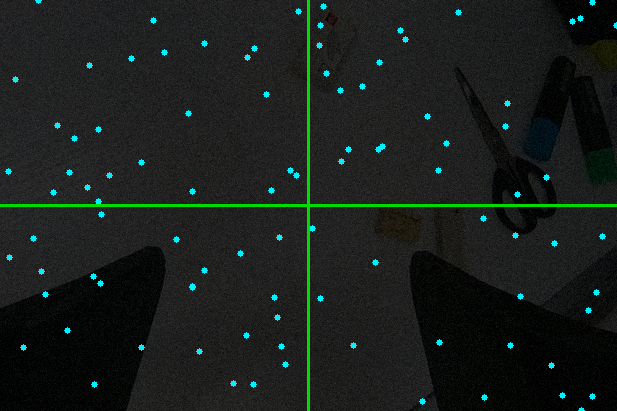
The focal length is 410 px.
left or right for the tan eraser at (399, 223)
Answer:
Right
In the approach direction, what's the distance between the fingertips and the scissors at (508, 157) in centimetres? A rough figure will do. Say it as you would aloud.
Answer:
Eighteen centimetres
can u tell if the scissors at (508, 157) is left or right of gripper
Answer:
Right
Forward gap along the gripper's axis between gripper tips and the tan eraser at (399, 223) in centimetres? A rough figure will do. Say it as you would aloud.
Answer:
Eleven centimetres
